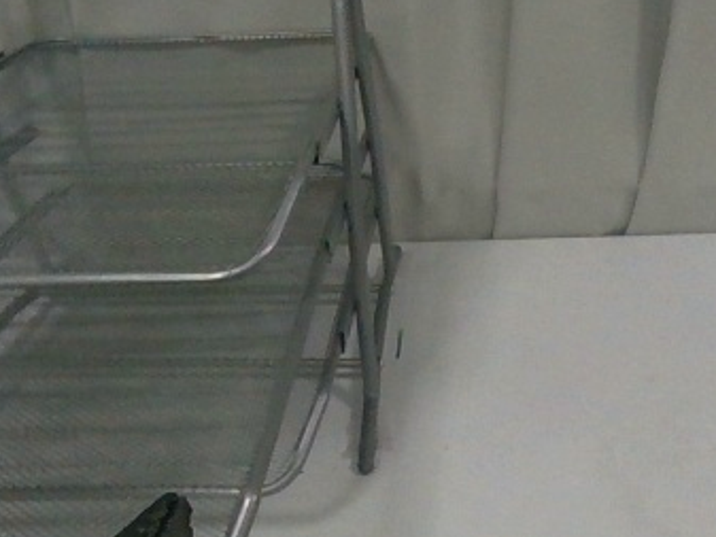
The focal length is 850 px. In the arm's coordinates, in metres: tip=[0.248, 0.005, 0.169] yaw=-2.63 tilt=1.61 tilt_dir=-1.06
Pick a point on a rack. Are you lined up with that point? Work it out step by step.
Rack: pixel (358, 319)
Spot straight below the gripper: below the picture
Offset right in the picture ≈ -0.062 m
Offset up in the picture ≈ 0.384 m
Picture right, in the arm's axes = (cos(yaw), sin(yaw)) = (cos(-2.63), sin(-2.63)) = (-0.872, -0.490)
Picture up, in the arm's axes = (-sin(yaw), cos(yaw)) = (0.490, -0.872)
Move = offset right × picture right + offset up × picture up = -0.062 × (-0.872, -0.490) + 0.384 × (0.490, -0.872) = (0.242, -0.304) m
Target = tip + move = (0.248, 0.005) + (0.242, -0.304) = (0.490, -0.299) m
Length of the move = √(0.242² + (-0.304)²) = 0.389 m
Lined up (within 0.02 m)? 0.389 ≥ 0.02, so no
